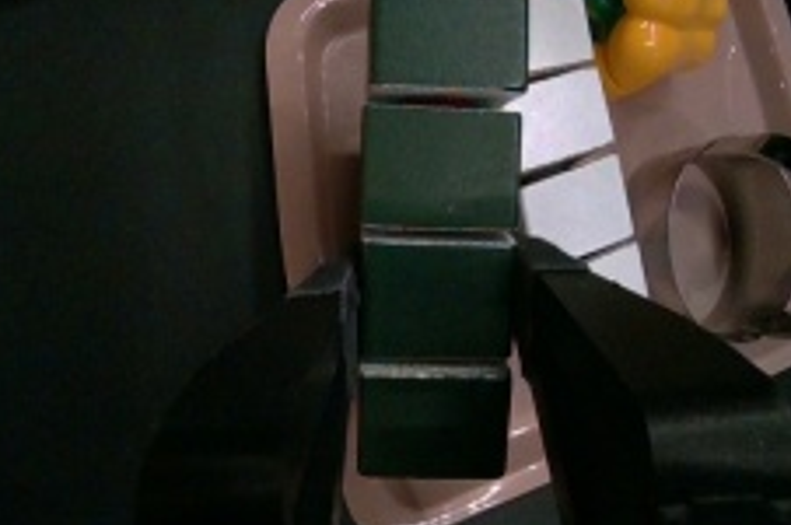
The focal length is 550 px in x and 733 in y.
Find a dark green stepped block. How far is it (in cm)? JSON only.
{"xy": [432, 33], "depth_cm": 11.9}
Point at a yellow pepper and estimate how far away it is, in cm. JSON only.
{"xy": [656, 8], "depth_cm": 16.6}
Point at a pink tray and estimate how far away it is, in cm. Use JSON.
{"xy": [316, 54], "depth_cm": 18.4}
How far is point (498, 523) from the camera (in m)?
0.189
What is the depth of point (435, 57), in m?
0.119
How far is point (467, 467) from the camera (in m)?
0.123
